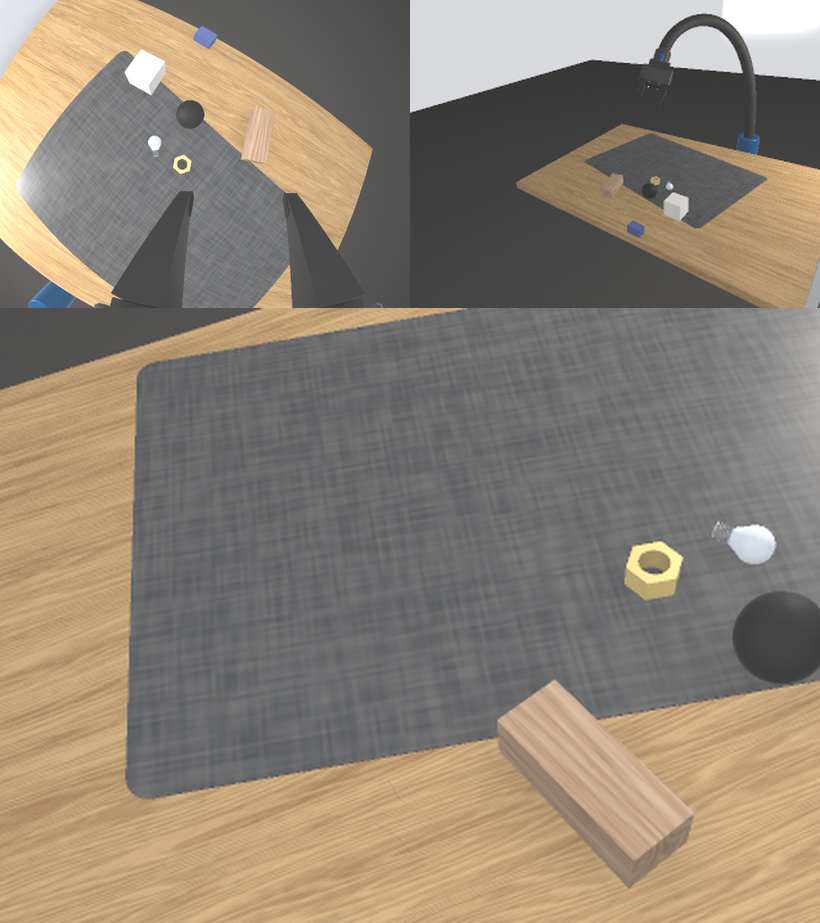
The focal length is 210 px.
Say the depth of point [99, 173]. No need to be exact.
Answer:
0.40 m
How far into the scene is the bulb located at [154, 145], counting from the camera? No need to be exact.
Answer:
0.39 m
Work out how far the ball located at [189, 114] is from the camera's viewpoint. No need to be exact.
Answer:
0.37 m
